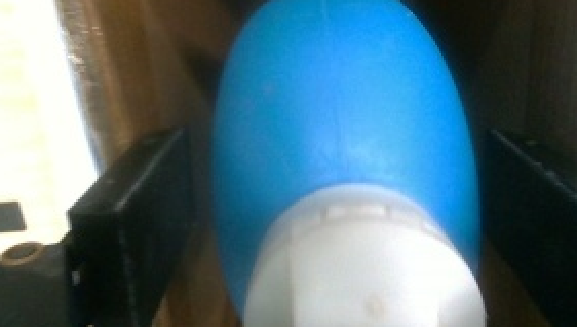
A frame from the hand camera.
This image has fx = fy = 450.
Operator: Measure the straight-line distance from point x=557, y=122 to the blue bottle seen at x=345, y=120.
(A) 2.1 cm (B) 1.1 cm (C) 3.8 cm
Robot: C
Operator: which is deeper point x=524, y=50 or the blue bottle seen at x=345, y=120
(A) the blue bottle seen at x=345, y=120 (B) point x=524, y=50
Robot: B
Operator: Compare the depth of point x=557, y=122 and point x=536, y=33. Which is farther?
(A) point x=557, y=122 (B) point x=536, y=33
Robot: B
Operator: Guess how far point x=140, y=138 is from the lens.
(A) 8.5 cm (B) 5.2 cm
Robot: A
